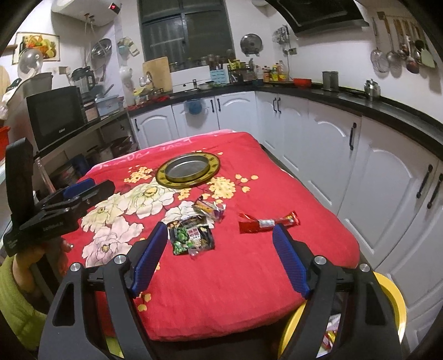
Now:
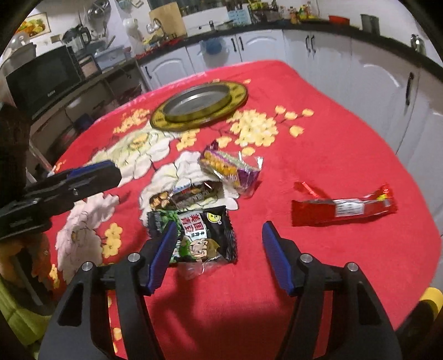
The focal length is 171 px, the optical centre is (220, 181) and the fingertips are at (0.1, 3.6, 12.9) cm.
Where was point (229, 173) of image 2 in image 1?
[209, 211]
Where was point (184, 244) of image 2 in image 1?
[189, 241]
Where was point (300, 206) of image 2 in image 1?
[242, 224]
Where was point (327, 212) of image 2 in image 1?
[255, 226]
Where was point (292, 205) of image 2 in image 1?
[239, 224]
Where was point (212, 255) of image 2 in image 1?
[203, 245]
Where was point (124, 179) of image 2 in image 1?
[144, 214]
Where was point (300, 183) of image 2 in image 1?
[242, 214]
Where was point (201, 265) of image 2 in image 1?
[198, 250]
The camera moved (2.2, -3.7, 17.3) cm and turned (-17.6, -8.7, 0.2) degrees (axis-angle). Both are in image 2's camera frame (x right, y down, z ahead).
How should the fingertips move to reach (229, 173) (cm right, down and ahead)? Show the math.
Match in image 1: (209, 211)
Lens distortion: small
Corrected for the turn = (209, 211) rotated by (17.6, 8.7, -0.2) degrees = (235, 158)
Parallax in y = 158 - 173 = -15 px
Pixels from centre = 158 - 181 = -23 px
Depth = (focal length × move down - pixels from centre × move ahead) / parallax = (171 × (-3.7) - (-23) × 17.3) / (-15) = (-632.7 - (-397.9)) / (-15) = -234.8 / (-15) = 15.7 cm
Right of the camera = (x - centre x) × depth / focal length = (229 - 220) × 15.7 / 171 = 0.8 cm
Down from the camera = (y - centre y) × depth / focal length = (173 - 181) × 15.7 / 171 = -0.7 cm
From the fingertips = (right, down, depth) - fingertips = (0.8, -0.7, 15.7) - (0.1, 3.6, 12.9) = (0.7, -4.3, 2.8) cm
Would the fingertips close on that exact spot? no
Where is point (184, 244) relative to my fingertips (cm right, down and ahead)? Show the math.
Match in image 1: (189, 241)
Lens distortion: small
Corrected for the turn = (189, 241) rotated by (17.6, 8.7, -0.2) degrees = (217, 186)
Parallax in y = 186 - 244 = -58 px
Pixels from centre = 186 - 181 = 5 px
Depth = (focal length × move down - pixels from centre × move ahead) / parallax = (171 × (-3.7) - 5 × 17.3) / (-58) = (-632.7 - 86.5) / (-58) = -719.2 / (-58) = 12.4 cm
Right of the camera ≈ -2.8 cm
Down from the camera ≈ 4.8 cm
From the fingertips = (right, down, depth) - fingertips = (-2.8, 4.8, 12.4) - (0.1, 3.6, 12.9) = (-2.9, 1.2, -0.5) cm
Would the fingertips close on that exact spot? maybe
